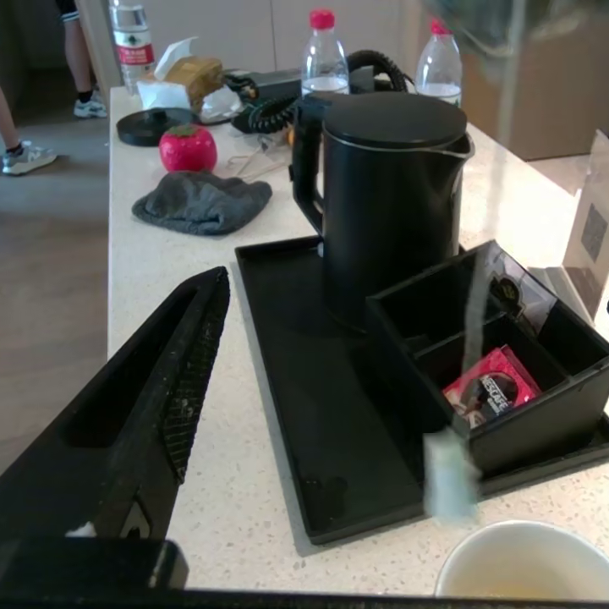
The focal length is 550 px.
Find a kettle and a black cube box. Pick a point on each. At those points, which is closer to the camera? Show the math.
Kettle: pixel (383, 214), depth ~ 44.2 cm
Black cube box: pixel (567, 356), depth ~ 39.3 cm
Depths: 39.3 < 44.2
Answer: black cube box
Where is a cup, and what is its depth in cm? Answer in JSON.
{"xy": [523, 559], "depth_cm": 26.3}
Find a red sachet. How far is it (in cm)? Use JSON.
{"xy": [496, 387], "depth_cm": 39.2}
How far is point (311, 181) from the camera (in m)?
0.565
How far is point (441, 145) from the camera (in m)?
0.412
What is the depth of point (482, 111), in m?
2.668
